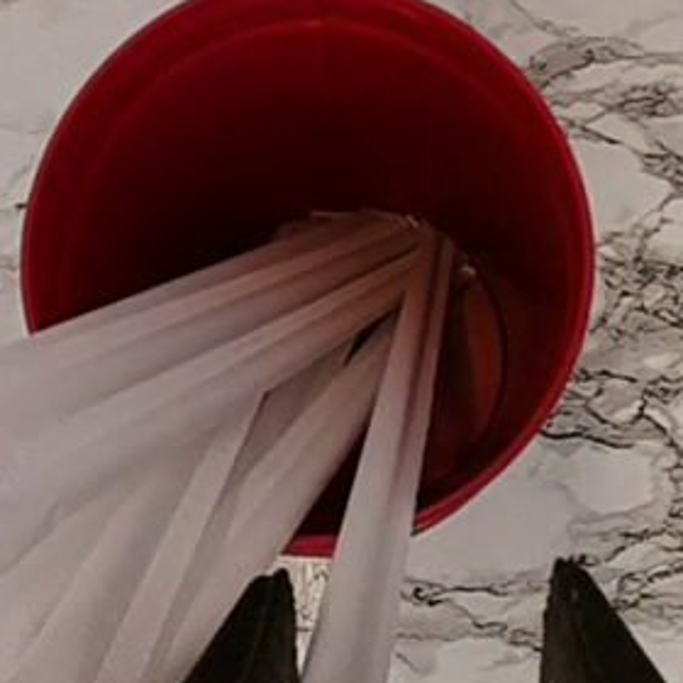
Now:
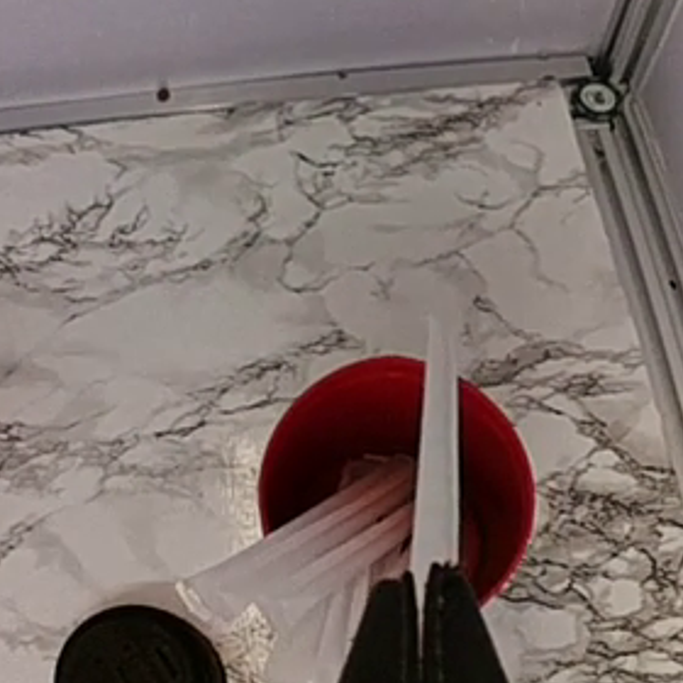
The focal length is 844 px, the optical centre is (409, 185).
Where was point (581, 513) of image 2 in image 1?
[654, 296]
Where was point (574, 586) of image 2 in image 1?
[647, 412]
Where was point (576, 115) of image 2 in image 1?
out of view
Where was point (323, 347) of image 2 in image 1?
hidden
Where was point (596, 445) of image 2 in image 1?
[672, 190]
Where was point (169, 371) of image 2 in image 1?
[37, 115]
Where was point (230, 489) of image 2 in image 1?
hidden
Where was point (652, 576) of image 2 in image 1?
out of view
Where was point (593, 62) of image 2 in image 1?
out of view
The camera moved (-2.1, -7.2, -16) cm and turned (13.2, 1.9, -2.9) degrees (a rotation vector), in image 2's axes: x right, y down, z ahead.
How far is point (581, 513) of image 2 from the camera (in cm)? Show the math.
Same point in image 1: (654, 296)
Lens distortion: too large to triangulate
Depth ≈ 43.9 cm
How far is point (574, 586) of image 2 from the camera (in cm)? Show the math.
Same point in image 1: (647, 412)
Lens distortion: too large to triangulate
Depth ≈ 41.6 cm
